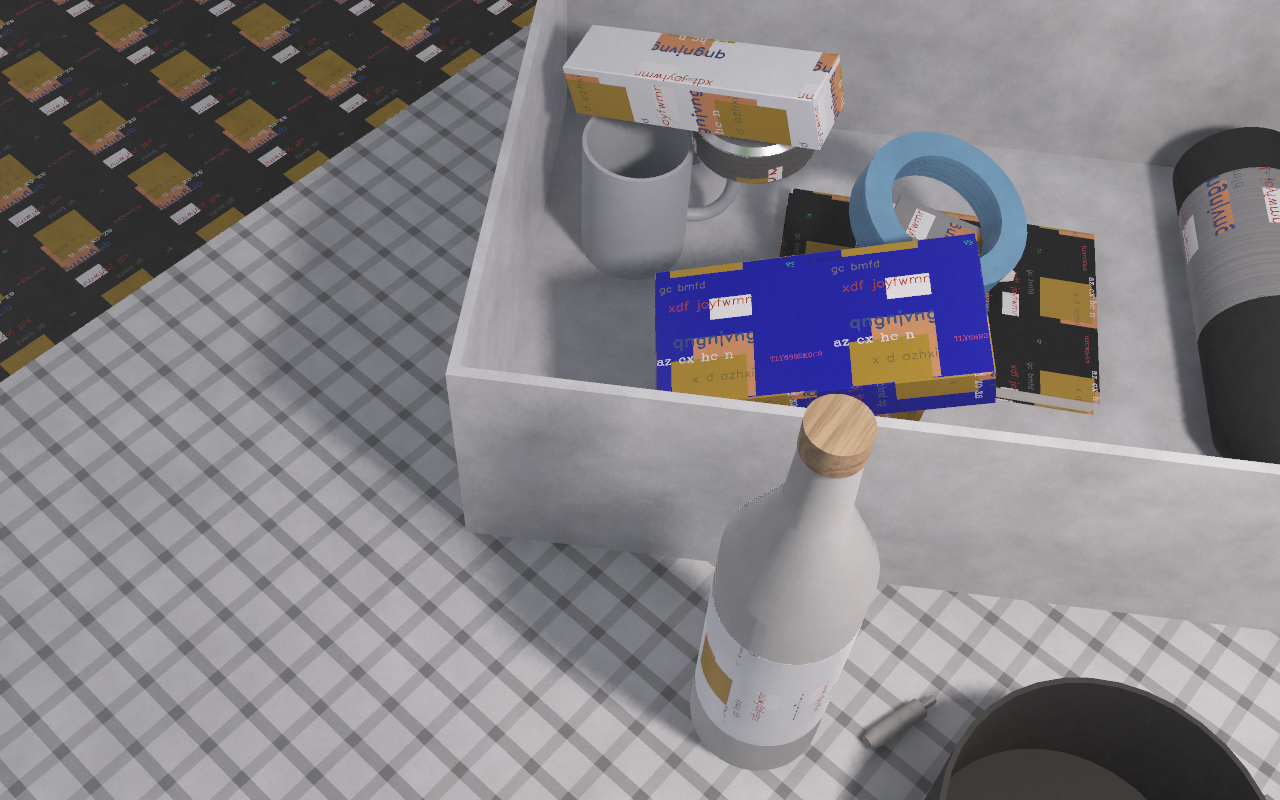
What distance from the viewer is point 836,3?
37.61 inches

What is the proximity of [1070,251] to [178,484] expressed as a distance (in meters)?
0.640

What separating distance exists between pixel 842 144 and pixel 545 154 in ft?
0.794

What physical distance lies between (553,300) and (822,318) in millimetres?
244

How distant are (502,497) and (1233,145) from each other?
0.574 m

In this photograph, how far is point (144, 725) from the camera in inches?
29.92

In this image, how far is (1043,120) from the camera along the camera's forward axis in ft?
3.353

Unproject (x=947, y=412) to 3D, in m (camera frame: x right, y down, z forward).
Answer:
(0.208, 0.008, 0.904)

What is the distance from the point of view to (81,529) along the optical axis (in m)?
0.829

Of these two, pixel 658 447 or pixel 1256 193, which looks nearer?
pixel 658 447

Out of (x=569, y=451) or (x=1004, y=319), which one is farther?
(x=1004, y=319)

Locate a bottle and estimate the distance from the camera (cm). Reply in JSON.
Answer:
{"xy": [788, 597], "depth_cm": 59.8}

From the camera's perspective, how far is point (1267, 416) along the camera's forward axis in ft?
2.702

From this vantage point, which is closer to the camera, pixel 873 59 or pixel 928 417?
pixel 928 417

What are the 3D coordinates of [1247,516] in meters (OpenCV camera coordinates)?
(0.329, 0.063, 0.722)

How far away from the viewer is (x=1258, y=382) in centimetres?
83.3

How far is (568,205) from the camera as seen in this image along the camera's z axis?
39.19 inches

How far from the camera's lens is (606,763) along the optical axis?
0.759 metres
